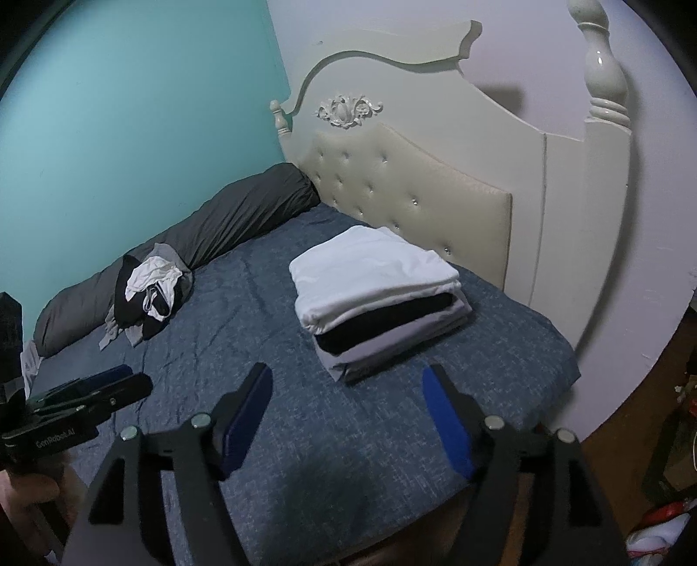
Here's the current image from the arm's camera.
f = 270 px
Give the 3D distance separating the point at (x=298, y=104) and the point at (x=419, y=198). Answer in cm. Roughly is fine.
The distance from the point at (x=298, y=104) to the point at (x=419, y=198) is 70 cm.
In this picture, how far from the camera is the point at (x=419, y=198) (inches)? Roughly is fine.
The estimated depth of the point at (x=419, y=198) from the camera is 21 in.
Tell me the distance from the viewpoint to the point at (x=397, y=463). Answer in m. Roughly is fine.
The point at (x=397, y=463) lies at roughly 0.30 m from the camera.
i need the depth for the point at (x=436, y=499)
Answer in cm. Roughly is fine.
The distance between the lens and the point at (x=436, y=499) is 25 cm.
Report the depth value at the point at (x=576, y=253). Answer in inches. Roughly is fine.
The distance from the camera to the point at (x=576, y=253) is 11 in.
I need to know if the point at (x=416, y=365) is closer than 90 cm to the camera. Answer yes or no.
Yes
